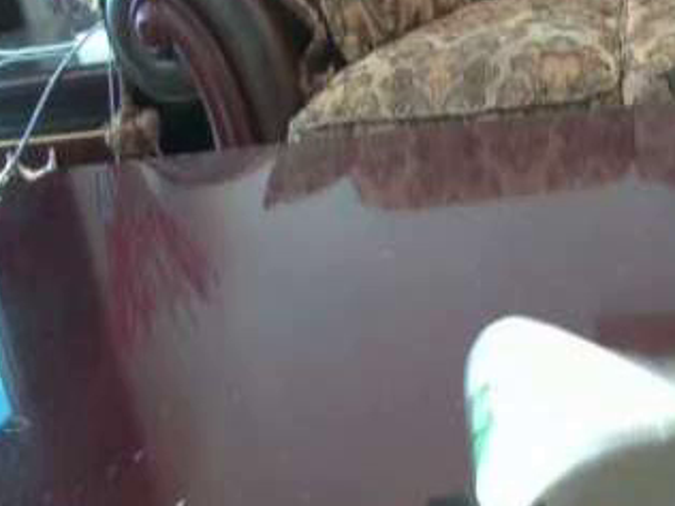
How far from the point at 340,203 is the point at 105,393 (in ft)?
0.717

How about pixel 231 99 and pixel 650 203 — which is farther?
pixel 231 99

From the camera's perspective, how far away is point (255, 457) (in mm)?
333

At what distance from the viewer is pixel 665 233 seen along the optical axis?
0.405 meters

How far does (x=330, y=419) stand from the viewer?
1.123 ft

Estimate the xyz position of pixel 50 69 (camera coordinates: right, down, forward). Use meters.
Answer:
(-0.546, -0.266, 1.442)

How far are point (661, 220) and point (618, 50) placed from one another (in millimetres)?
674

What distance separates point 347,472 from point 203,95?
0.974m

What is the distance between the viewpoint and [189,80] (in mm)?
1226

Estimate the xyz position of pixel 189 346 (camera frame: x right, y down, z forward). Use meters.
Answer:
(-0.088, 0.043, 0.437)

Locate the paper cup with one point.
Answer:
[633, 451]

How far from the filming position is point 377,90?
3.564 ft

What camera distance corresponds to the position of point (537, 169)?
0.531 metres

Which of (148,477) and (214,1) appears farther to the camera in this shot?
(214,1)

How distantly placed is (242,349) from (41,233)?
0.318 metres

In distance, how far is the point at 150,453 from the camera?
35.8cm

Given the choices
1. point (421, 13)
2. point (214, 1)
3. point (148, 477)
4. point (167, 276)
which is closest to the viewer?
point (148, 477)

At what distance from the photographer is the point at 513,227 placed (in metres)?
0.460
